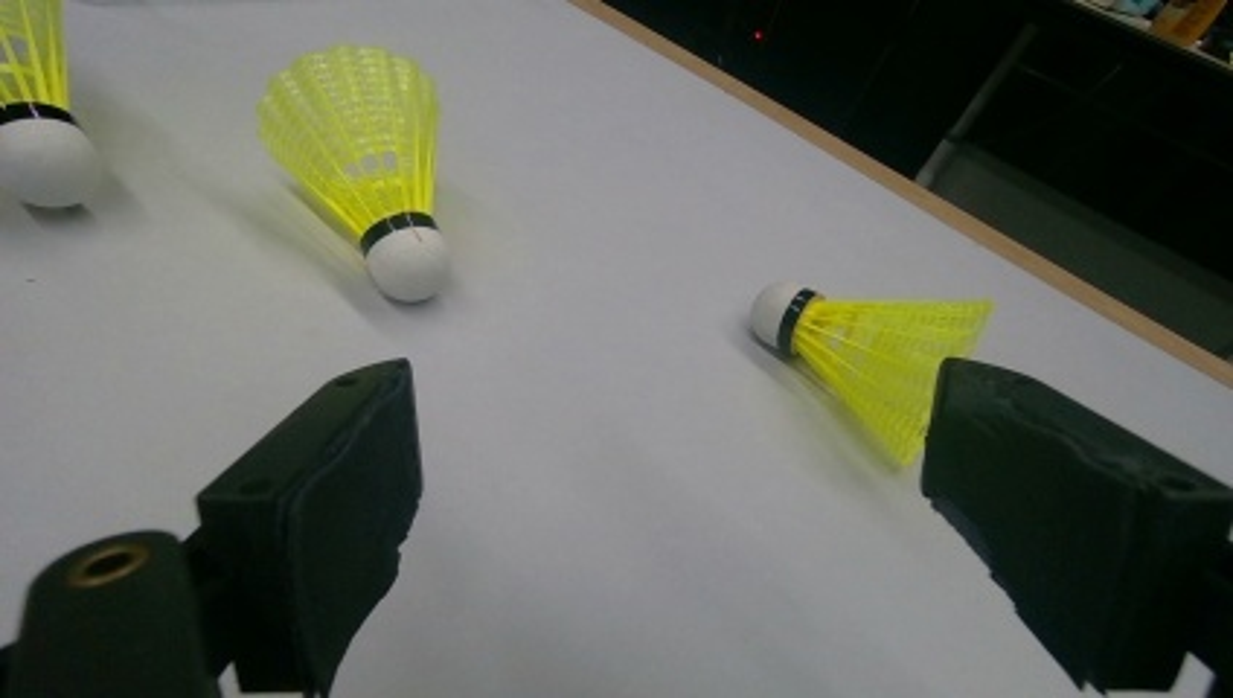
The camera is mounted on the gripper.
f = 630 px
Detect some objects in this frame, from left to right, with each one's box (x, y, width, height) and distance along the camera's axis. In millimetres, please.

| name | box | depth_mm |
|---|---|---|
| yellow badminton shuttlecock | [256, 44, 192, 258] | 210 |
| yellow badminton shuttlecock | [750, 282, 242, 183] | 215 |

